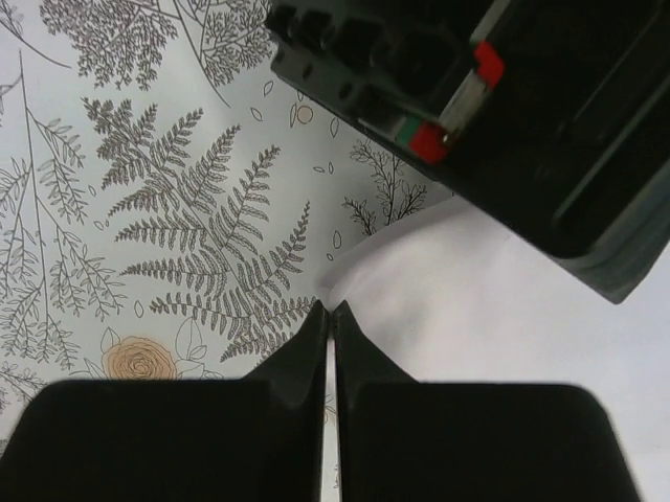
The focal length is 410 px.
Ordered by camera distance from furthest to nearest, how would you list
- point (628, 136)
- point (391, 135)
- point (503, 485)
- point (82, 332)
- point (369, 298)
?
point (82, 332) → point (369, 298) → point (391, 135) → point (628, 136) → point (503, 485)

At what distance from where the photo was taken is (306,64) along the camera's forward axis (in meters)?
0.093

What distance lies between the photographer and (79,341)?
218 millimetres

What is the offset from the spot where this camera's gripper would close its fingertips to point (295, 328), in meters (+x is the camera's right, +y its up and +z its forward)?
(-0.019, -0.018, 0.061)

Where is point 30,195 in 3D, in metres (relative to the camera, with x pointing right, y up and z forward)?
(-0.147, 0.029, 0.196)

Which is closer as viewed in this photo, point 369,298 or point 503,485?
point 503,485

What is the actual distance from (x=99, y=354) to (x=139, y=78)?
0.468ft

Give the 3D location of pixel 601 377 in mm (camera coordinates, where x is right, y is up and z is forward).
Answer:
(137, -63, 210)

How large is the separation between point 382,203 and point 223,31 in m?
0.100

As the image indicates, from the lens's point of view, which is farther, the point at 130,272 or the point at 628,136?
the point at 130,272

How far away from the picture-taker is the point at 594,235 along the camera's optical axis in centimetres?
5.2

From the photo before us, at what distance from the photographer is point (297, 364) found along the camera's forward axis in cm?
8.8

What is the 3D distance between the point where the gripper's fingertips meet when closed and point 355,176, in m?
0.068

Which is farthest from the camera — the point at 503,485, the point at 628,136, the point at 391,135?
the point at 391,135

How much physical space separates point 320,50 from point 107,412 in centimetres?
8.1

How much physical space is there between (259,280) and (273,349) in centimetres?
3.8

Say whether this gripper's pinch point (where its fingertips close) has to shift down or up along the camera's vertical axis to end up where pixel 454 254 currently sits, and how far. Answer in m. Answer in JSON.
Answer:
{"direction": "up", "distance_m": 0.020}

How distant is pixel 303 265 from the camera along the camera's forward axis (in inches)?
7.88

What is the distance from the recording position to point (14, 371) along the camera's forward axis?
8.85 inches

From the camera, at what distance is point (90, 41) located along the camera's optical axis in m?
0.176

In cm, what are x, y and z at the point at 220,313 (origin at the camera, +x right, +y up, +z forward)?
(-5.9, -2.9, 20.9)

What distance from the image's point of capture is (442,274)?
193mm

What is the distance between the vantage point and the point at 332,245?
197 mm

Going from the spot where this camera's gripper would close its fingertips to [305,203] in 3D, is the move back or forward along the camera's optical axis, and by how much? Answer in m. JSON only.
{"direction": "forward", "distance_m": 0.042}

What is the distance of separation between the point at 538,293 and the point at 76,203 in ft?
0.744

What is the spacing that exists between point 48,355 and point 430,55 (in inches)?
9.76

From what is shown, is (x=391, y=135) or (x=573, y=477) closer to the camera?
(x=573, y=477)
